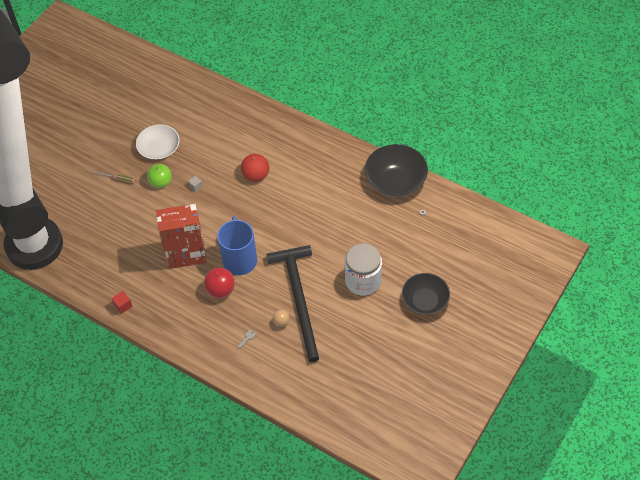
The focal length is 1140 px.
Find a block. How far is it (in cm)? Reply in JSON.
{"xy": [122, 302], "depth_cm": 270.6}
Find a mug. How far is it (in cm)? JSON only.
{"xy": [232, 245], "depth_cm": 280.8}
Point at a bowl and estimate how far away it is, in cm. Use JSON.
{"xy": [157, 142], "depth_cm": 300.3}
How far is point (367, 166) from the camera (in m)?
2.888
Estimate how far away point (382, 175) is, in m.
2.920
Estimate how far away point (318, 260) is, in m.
2.791
